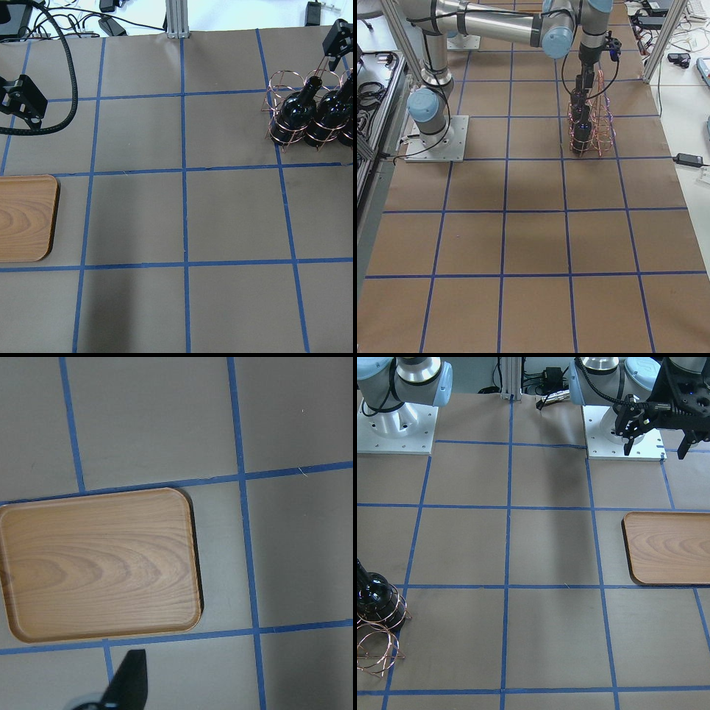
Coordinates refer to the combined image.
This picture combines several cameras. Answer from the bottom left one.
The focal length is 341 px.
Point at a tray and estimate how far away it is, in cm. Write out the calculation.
Position in the image: (94, 567)
Edge pixels: (0, 578), (198, 557)
Size in pixels = √((198 - 0)² + (578 - 557)²) = 199 px
True size ≈ 31.8 cm
Distance from the camera = focal length · true size / size in pixels = 341 · 31.8 / 199 = 54.5 cm
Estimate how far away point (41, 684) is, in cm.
56.3
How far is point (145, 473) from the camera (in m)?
0.51
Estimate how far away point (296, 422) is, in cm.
49.4
